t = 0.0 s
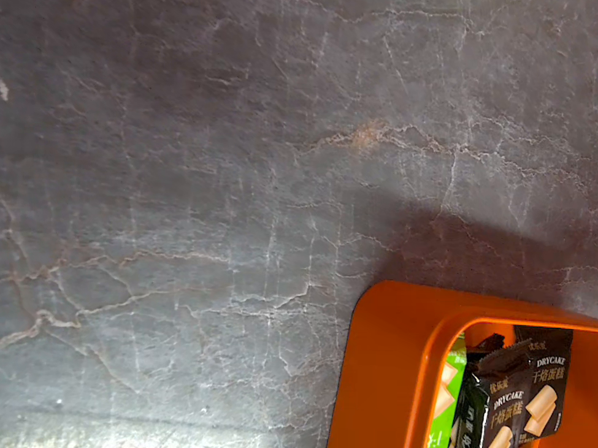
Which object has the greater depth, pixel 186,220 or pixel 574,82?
Pixel 574,82.

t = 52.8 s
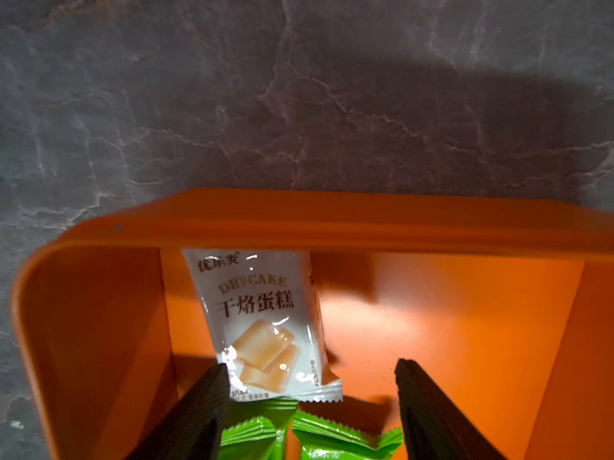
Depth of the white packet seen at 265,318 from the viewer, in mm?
102 mm.

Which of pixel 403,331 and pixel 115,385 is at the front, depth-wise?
Pixel 115,385.

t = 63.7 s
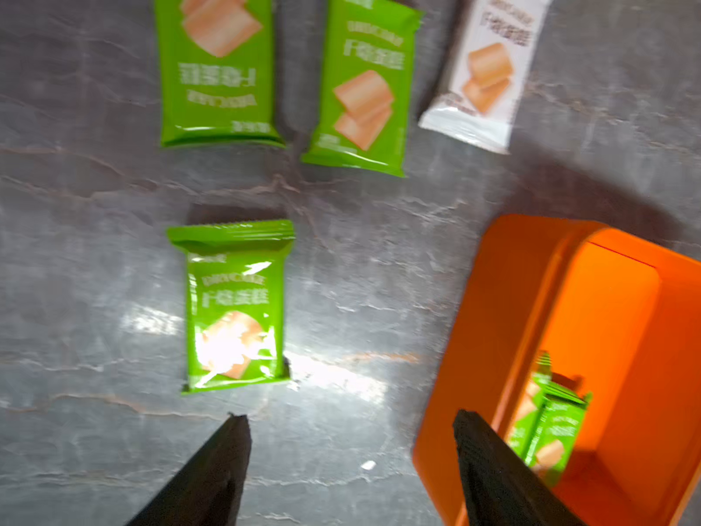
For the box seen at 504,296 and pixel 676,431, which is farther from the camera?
Pixel 676,431.

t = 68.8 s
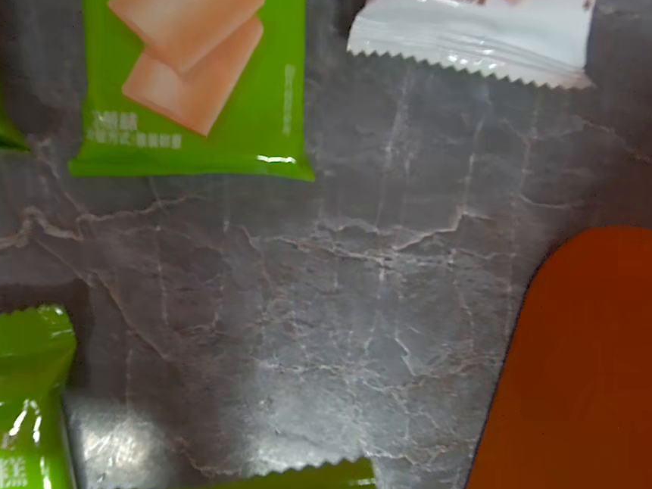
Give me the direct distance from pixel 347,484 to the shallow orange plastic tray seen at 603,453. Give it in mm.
70 mm.

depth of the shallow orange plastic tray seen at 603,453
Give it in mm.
119 mm.

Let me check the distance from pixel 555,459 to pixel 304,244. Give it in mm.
77 mm.

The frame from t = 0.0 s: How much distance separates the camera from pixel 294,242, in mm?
191 mm.

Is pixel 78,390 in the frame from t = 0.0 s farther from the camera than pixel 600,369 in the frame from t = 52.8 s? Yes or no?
Yes.

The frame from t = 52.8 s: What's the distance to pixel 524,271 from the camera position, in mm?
111 mm.

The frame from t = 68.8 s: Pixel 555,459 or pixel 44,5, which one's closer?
Pixel 44,5.

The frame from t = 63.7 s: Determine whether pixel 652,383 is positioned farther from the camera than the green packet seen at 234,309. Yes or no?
Yes.

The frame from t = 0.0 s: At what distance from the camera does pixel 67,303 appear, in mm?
152 mm.

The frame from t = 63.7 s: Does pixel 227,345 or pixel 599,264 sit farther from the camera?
Pixel 599,264.

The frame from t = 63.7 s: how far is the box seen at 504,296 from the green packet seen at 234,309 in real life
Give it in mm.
143 mm.

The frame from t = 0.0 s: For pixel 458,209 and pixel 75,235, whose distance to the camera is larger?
Pixel 458,209.

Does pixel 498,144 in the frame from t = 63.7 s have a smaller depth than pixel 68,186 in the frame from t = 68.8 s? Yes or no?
No.

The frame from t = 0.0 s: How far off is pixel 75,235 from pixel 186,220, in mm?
39 mm.

